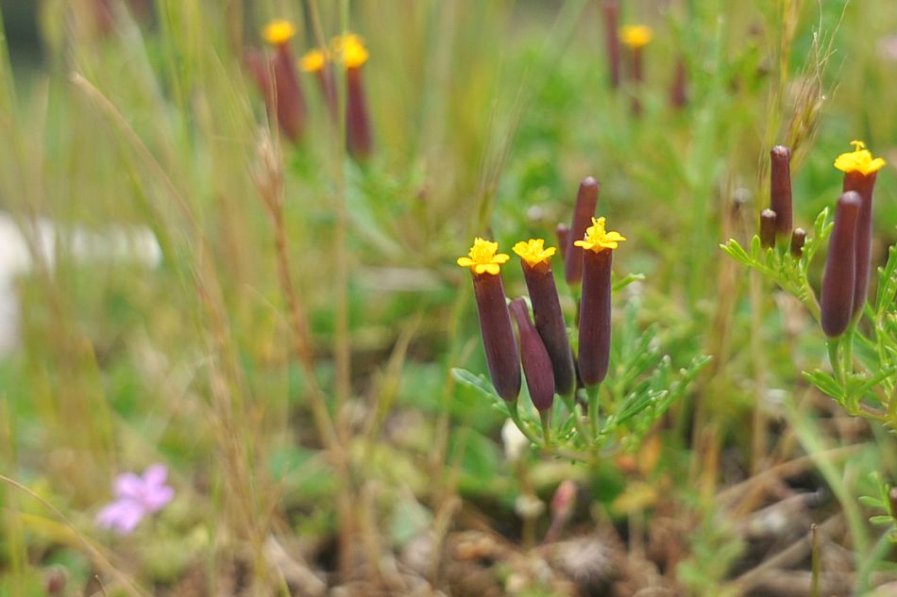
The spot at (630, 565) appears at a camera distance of 210 mm.
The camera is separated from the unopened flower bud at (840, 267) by 164 mm.
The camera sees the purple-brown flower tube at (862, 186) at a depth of 167 mm.
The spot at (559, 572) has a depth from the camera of 211 mm.
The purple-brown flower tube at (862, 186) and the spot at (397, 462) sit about 94 mm from each other.
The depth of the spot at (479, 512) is 227 mm.
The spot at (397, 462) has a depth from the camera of 232 mm.
